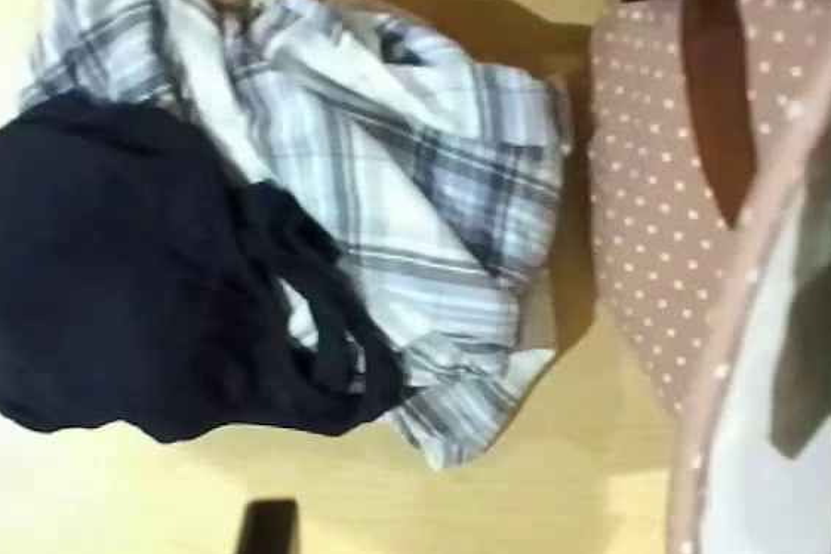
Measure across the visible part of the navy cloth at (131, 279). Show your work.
Actual span: about 22.2 cm
Opposite edges: (31, 109), (219, 427)
Span in pixels = sqrt((219 - 31)^2 + (427 - 109)^2) = 369 px
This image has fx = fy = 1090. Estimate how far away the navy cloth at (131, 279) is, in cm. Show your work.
Distance from the camera = focal length * actual span / span in pixels = 1090 * 22.2 / 369 = 65.6 cm
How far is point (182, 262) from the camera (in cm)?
64.1
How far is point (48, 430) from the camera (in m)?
0.739
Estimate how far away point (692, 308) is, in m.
0.474
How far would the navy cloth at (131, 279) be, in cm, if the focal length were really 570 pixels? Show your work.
Distance from the camera = focal length * actual span / span in pixels = 570 * 22.2 / 369 = 34.3 cm
